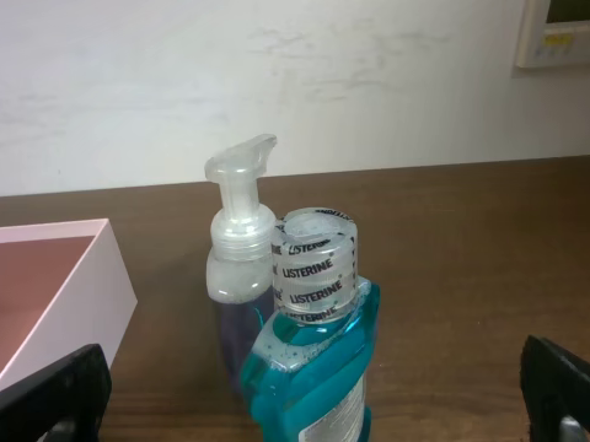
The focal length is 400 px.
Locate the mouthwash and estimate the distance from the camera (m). <315, 356>, 0.145 m
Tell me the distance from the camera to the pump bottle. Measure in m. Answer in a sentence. The depth is 0.238 m.
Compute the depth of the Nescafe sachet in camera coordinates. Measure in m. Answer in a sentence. I don't see any Nescafe sachet in this image.
